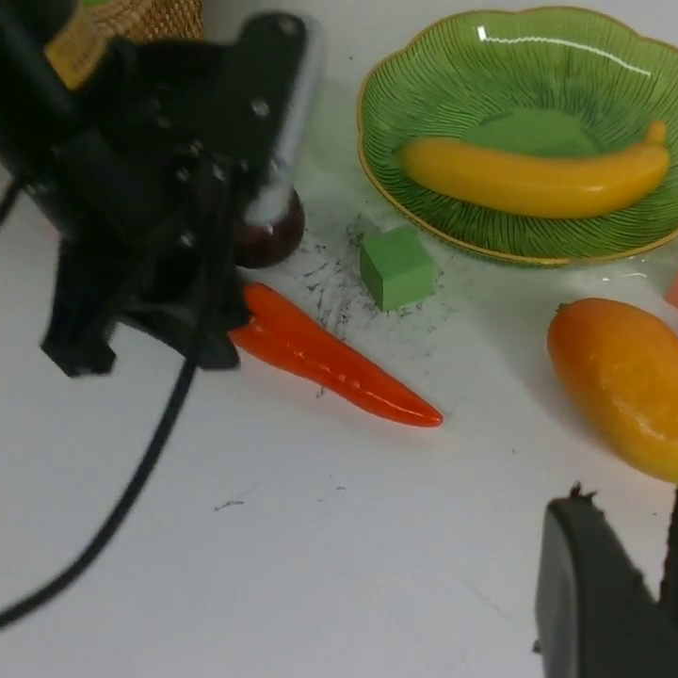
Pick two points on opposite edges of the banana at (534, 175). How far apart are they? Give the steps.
Physical size ≈ 16.0 cm
Endpoints: (418, 183), (668, 166)
Size in the image = √((668 − 418)² + (183 − 166)²) = 251 px
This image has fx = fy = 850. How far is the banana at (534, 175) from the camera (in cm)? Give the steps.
Depth = focal length × physical size ÷ size in the image = 850 × 16.0 ÷ 251 = 54.2 cm
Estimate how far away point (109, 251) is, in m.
0.321
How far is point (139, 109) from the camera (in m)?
0.313
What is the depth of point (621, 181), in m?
0.547
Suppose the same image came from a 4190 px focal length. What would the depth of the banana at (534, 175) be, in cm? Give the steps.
Depth = focal length × physical size ÷ size in the image = 4190 × 16.0 ÷ 251 = 267.1 cm
